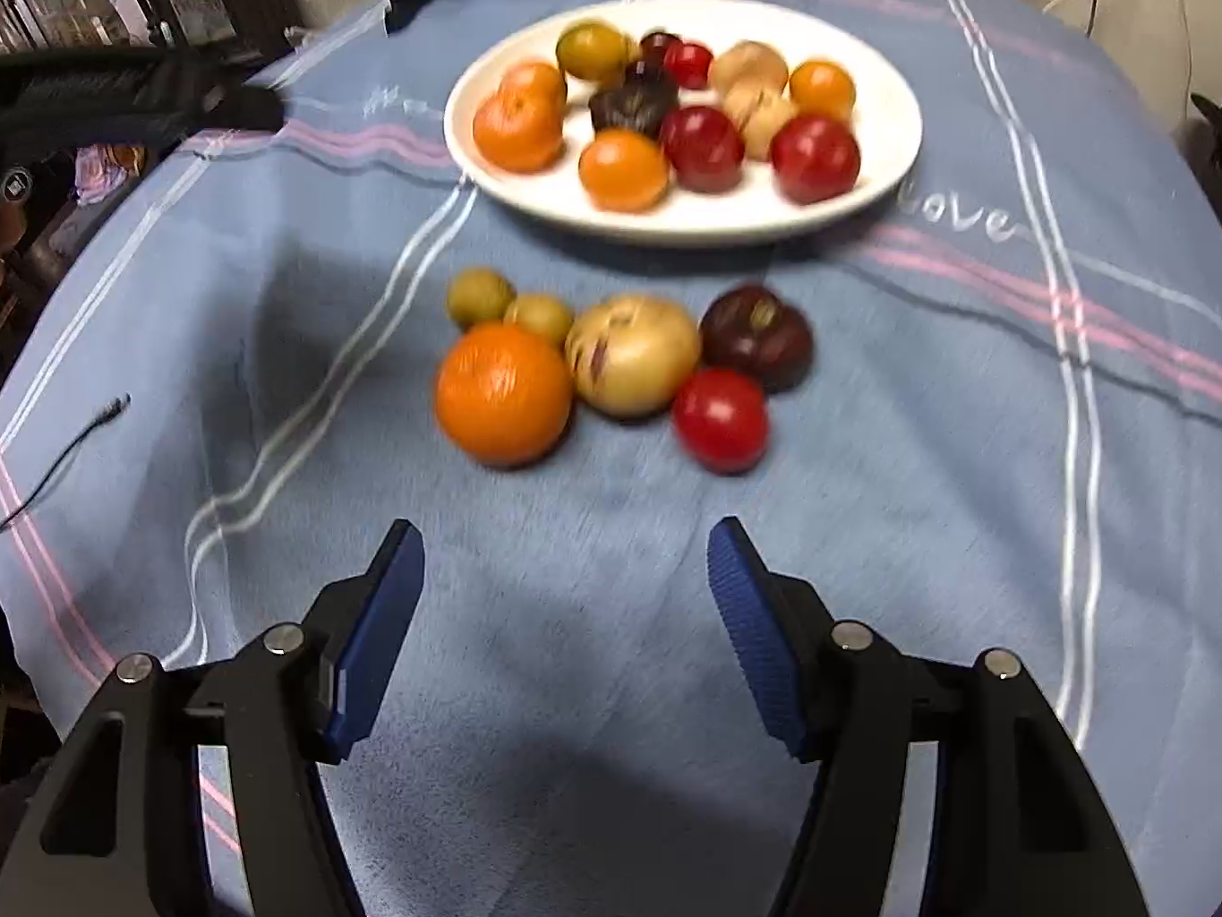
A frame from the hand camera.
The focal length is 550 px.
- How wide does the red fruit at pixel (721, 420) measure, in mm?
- 33 mm or so.
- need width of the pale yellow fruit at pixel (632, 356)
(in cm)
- About 4.3 cm, judging by the image.
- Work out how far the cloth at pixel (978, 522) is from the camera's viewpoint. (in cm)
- The cloth at pixel (978, 522) sits about 14.2 cm away.
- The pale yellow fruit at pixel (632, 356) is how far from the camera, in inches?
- Roughly 6.6 in.
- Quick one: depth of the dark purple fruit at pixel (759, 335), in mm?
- I'd say 177 mm.
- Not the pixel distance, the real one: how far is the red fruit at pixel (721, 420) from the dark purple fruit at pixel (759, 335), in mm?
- About 38 mm.
